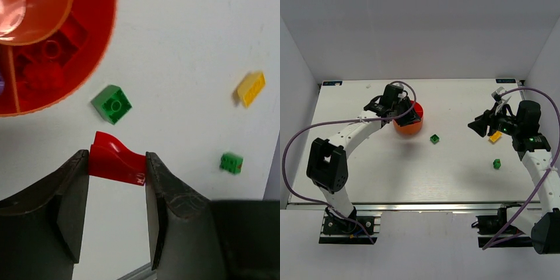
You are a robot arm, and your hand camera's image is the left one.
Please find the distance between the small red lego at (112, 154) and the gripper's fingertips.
15 millimeters
